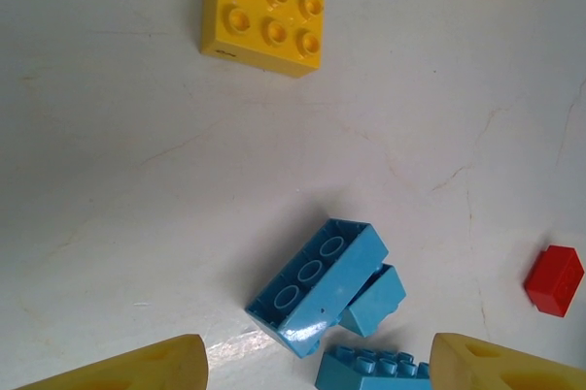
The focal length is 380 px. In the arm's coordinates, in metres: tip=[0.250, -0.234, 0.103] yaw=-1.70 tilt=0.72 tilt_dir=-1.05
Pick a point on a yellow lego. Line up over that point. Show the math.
Yellow lego: pixel (262, 23)
Going straight down, the gripper lands at: (203, 287)
Error right in the image ≈ 0.018 m
Error up in the image ≈ 0.107 m
Image right, in the arm's axes = (cos(yaw), sin(yaw)) = (cos(-1.70), sin(-1.70)) = (-0.129, -0.992)
Image up, in the arm's axes = (-sin(yaw), cos(yaw)) = (0.992, -0.129)
Move = error right · image right + error up · image up = 0.018 · (-0.129, -0.992) + 0.107 · (0.992, -0.129) = (0.104, -0.032) m
Goal = tip + move = (0.250, -0.234) + (0.104, -0.032) = (0.354, -0.266) m
Distance to move = √(0.104² + (-0.032)²) = 0.109 m
Already lined up (within 0.02 m)? 0.109 ≥ 0.02, so no
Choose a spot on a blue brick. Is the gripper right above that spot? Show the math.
Blue brick: pixel (381, 295)
Going straight down, the gripper lands at: (203, 287)
Error right in the image ≈ 0.074 m
Error up in the image ≈ -0.009 m
Image right, in the arm's axes = (cos(yaw), sin(yaw)) = (cos(-1.70), sin(-1.70)) = (-0.129, -0.992)
Image up, in the arm's axes = (-sin(yaw), cos(yaw)) = (0.992, -0.129)
Move = error right · image right + error up · image up = 0.074 · (-0.129, -0.992) + (-0.009) · (0.992, -0.129) = (-0.018, -0.072) m
Goal = tip + move = (0.250, -0.234) + (-0.018, -0.072) = (0.232, -0.306) m
Distance to move = √((-0.018)² + (-0.072)²) = 0.074 m
Lined up (within 0.02 m)? 0.074 ≥ 0.02, so no
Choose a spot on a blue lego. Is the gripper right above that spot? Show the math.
Blue lego: pixel (370, 382)
Going straight down, the gripper lands at: (203, 287)
Error right in the image ≈ 0.069 m
Error up in the image ≈ -0.050 m
Image right, in the arm's axes = (cos(yaw), sin(yaw)) = (cos(-1.70), sin(-1.70)) = (-0.129, -0.992)
Image up, in the arm's axes = (-sin(yaw), cos(yaw)) = (0.992, -0.129)
Move = error right · image right + error up · image up = 0.069 · (-0.129, -0.992) + (-0.050) · (0.992, -0.129) = (-0.059, -0.062) m
Goal = tip + move = (0.250, -0.234) + (-0.059, -0.062) = (0.191, -0.296) m
Distance to move = √((-0.059)² + (-0.062)²) = 0.086 m
Lined up (within 0.02 m)? 0.086 ≥ 0.02, so no
